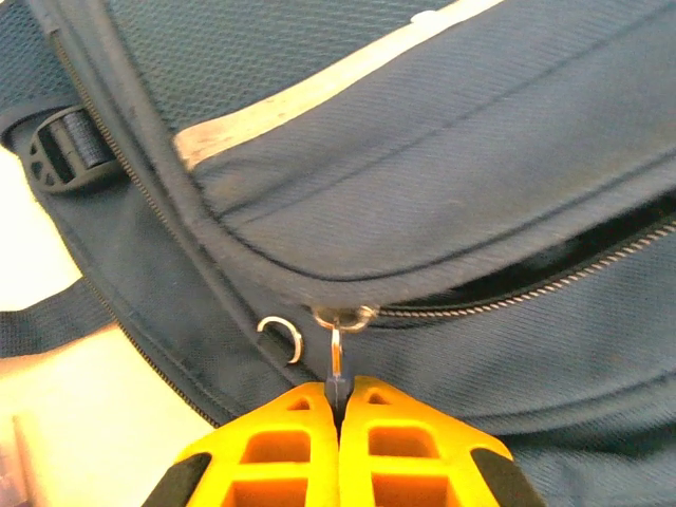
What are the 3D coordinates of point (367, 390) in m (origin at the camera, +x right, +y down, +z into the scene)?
(0.007, 0.029, 0.084)

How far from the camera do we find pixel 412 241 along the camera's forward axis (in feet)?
0.25

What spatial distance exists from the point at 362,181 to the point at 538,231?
0.107 ft

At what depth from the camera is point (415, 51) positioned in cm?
7.5

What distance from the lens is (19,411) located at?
172 mm

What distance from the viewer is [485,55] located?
73 mm

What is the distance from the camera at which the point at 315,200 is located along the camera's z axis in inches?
3.20

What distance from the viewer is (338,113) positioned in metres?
0.08

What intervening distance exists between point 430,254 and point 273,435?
0.140 ft

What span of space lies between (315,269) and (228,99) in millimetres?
39

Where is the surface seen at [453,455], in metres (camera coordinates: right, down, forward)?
(0.018, 0.031, 0.061)

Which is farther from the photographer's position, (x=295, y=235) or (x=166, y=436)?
(x=166, y=436)

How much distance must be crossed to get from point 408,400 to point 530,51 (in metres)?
0.07

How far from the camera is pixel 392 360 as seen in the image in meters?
0.11

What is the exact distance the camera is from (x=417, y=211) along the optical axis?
0.253 feet

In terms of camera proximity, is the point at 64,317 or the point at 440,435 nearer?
the point at 440,435
